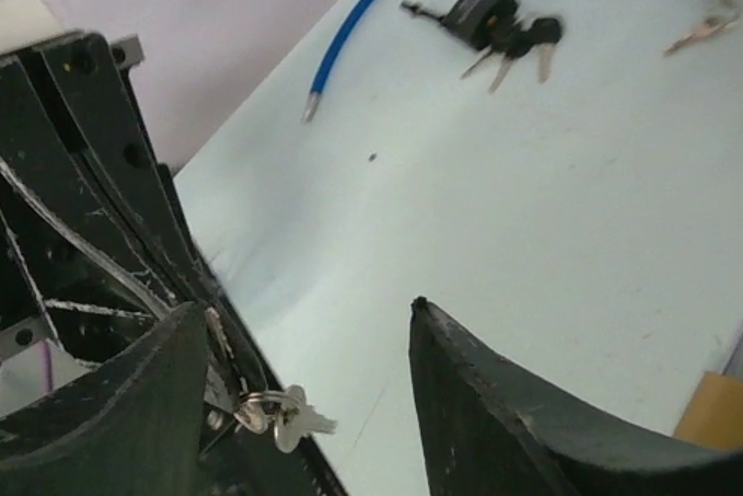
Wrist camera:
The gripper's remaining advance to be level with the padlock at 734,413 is 6 cm.
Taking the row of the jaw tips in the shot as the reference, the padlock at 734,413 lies below it.
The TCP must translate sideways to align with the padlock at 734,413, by 22 cm to the right.
